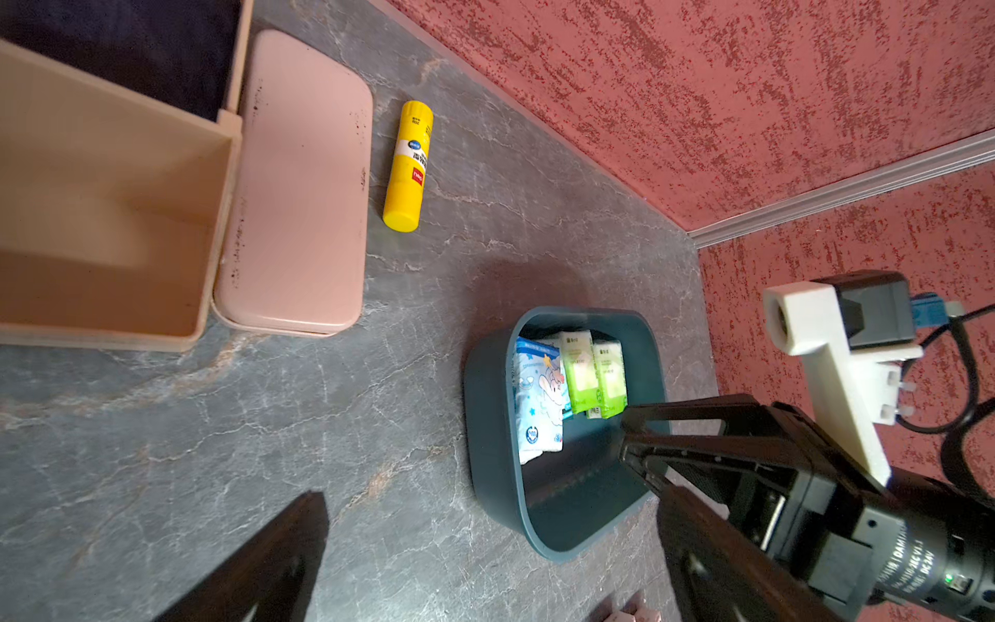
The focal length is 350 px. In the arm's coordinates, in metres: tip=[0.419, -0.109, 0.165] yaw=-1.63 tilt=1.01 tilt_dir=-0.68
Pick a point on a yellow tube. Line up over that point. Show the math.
Yellow tube: at (402, 206)
Where the gripper would land: (315, 462)
Offset right in the image ≈ 0.028 m
Offset up in the image ≈ 0.157 m
Image right, in the arm's axes = (cos(yaw), sin(yaw)) = (cos(-1.63), sin(-1.63)) = (-0.059, -0.998)
Image up, in the arm's axes = (-sin(yaw), cos(yaw)) = (0.998, -0.059)
Move = offset right × image right + offset up × image up = 0.028 × (-0.059, -0.998) + 0.157 × (0.998, -0.059) = (0.155, -0.037) m
Goal = tip + move = (0.419, -0.109) + (0.155, -0.037) = (0.574, -0.146) m
Distance to move = √(0.155² + (-0.037)²) = 0.159 m
Lined up to begin with (within 0.02 m)? 0.159 ≥ 0.02, so no
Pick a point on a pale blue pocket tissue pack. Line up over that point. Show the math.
Pale blue pocket tissue pack: at (540, 383)
Where the gripper would land: (315, 462)
Offset right in the image ≈ 0.128 m
Offset up in the image ≈ 0.046 m
Image right, in the arm's axes = (cos(yaw), sin(yaw)) = (cos(-1.63), sin(-1.63)) = (-0.059, -0.998)
Image up, in the arm's axes = (-sin(yaw), cos(yaw)) = (0.998, -0.059)
Move = offset right × image right + offset up × image up = 0.128 × (-0.059, -0.998) + 0.046 × (0.998, -0.059) = (0.038, -0.130) m
Goal = tip + move = (0.419, -0.109) + (0.038, -0.130) = (0.457, -0.239) m
Distance to move = √(0.038² + (-0.130)²) = 0.135 m
Lined up to begin with (within 0.02 m)? 0.135 ≥ 0.02, so no
